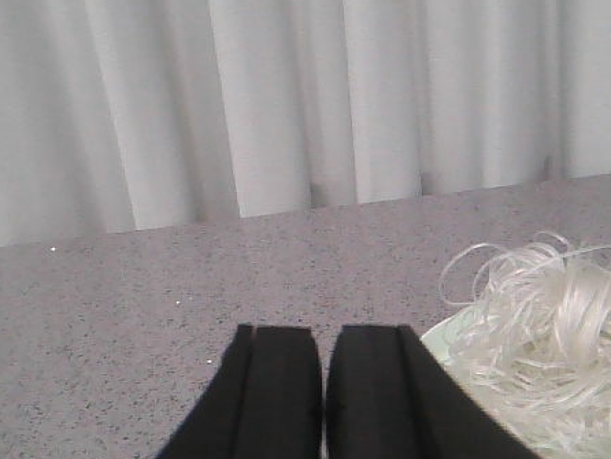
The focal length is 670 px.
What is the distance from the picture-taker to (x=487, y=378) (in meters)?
0.348

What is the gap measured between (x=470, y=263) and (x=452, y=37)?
0.850 feet

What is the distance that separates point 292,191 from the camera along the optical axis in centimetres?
74.1

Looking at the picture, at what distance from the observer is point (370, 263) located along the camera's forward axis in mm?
590

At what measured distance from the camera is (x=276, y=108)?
0.703m

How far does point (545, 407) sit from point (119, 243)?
508 millimetres

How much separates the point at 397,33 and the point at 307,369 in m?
0.618

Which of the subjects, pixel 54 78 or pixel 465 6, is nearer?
pixel 465 6

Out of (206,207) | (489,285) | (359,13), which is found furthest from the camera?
(206,207)

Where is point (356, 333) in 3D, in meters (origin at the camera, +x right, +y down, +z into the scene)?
(0.009, 0.018, 0.114)

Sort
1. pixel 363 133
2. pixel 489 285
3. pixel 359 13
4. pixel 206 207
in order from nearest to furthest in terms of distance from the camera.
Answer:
1. pixel 489 285
2. pixel 359 13
3. pixel 363 133
4. pixel 206 207

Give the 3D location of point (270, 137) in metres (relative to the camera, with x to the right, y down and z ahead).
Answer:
(-0.037, -0.098, 0.712)

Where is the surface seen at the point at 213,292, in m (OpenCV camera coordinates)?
(-0.079, 0.054, 0.579)

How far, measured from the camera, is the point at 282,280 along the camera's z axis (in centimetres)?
58.2

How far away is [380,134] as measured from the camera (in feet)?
2.306

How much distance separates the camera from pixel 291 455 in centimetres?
8.1

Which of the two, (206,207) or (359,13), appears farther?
(206,207)

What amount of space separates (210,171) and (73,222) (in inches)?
6.61

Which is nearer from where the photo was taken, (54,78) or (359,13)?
(359,13)

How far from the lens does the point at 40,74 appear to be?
71.3 cm

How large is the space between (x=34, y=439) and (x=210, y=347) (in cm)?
12.7

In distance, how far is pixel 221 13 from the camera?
0.651 m

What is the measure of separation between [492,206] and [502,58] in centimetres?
15.0
